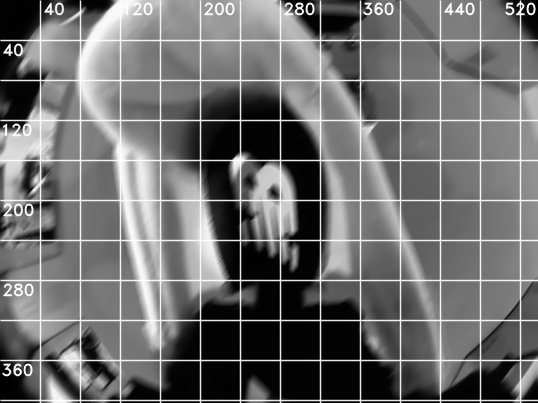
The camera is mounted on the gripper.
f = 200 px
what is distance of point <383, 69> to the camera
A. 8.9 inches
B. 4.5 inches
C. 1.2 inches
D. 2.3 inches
B.
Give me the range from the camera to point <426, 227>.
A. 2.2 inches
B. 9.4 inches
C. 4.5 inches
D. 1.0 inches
C.
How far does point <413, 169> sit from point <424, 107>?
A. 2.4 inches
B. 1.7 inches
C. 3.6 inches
A.
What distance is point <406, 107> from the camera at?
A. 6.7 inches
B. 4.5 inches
B.
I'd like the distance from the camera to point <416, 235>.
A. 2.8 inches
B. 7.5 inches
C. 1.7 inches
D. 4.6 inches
D.
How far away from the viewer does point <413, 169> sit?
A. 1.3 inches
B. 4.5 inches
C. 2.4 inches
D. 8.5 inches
B.
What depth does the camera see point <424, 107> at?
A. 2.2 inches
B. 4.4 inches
B.
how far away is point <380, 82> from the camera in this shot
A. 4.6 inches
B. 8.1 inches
A.
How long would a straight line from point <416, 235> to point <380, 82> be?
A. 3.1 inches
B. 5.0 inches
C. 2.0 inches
B.
